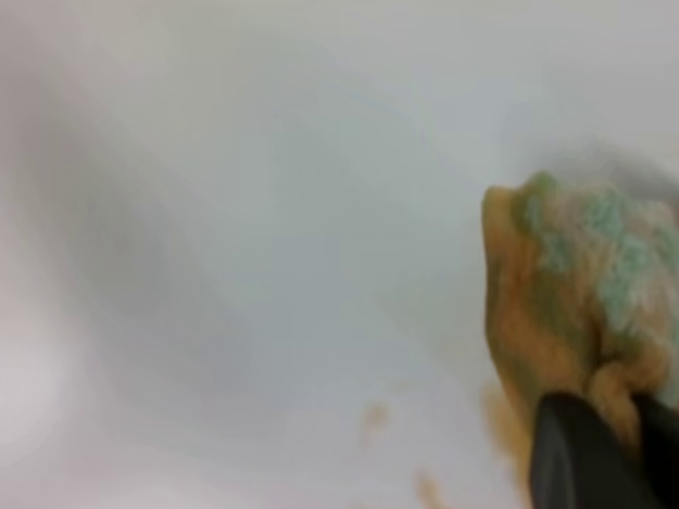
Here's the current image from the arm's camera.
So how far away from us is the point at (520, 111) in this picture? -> approximately 6.2 inches
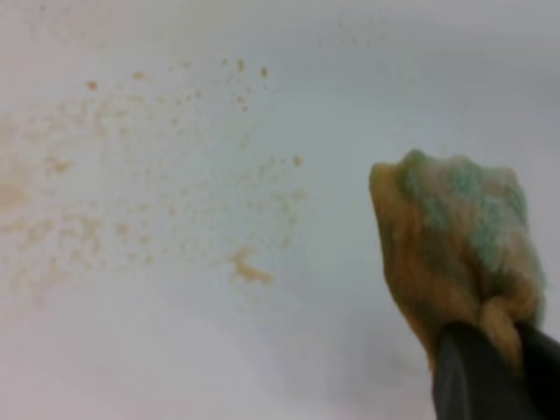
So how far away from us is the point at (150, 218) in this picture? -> approximately 10.9 inches
